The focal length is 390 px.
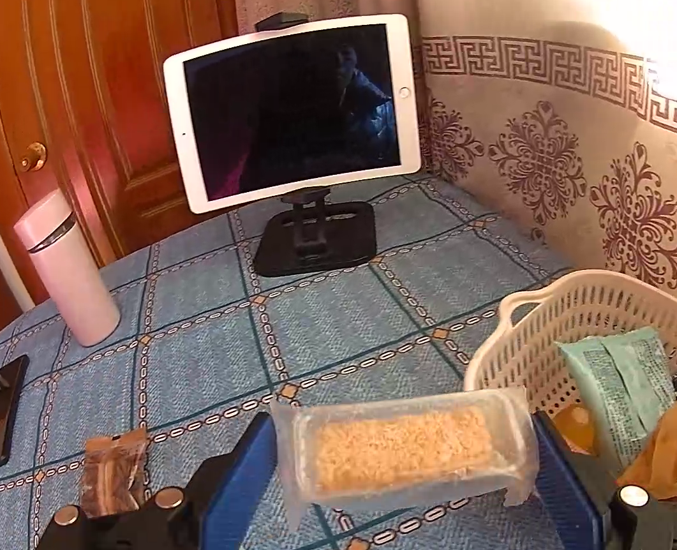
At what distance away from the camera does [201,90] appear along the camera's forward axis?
336 mm

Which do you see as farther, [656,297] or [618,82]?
[618,82]

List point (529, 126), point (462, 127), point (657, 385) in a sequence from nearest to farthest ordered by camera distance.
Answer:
point (657, 385), point (529, 126), point (462, 127)

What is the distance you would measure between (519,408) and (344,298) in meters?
0.266

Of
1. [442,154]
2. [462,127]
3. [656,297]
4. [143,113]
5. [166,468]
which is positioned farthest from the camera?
[143,113]

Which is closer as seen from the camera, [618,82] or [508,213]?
[618,82]

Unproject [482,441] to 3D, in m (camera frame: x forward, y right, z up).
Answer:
(0.094, 0.038, -0.045)

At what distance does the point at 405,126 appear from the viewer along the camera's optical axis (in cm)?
36.4

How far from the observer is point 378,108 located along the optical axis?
355mm

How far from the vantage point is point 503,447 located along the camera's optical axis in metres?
0.091

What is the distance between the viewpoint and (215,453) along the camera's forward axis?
24.3 centimetres

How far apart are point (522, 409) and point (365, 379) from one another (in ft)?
0.601

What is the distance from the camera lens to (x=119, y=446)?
240mm

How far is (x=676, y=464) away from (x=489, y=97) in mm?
408

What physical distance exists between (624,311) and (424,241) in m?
0.238

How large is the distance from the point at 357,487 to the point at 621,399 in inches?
6.31

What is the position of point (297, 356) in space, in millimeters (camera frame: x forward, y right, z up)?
(309, -34, -64)

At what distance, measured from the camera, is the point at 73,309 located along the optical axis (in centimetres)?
34.8

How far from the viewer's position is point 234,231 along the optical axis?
51.8 cm

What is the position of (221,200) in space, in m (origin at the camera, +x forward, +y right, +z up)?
(0.382, -0.119, 0.076)

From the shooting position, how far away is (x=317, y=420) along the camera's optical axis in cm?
10.5

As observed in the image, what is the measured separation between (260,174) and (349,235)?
0.420 feet

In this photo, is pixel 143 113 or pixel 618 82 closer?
pixel 618 82
